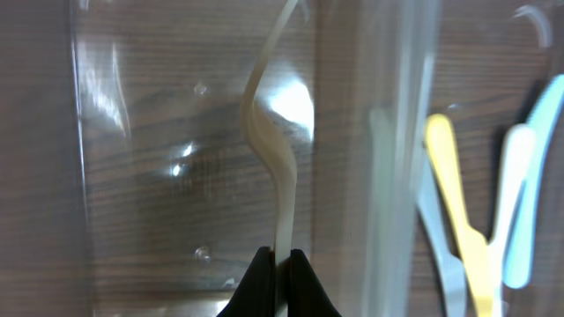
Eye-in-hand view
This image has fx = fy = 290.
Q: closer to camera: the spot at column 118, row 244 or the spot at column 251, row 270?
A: The spot at column 251, row 270.
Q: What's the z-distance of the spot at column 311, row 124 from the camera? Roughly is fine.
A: I'd say 21 centimeters.
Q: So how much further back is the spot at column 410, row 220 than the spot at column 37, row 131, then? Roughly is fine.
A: I'd say 4 centimeters.
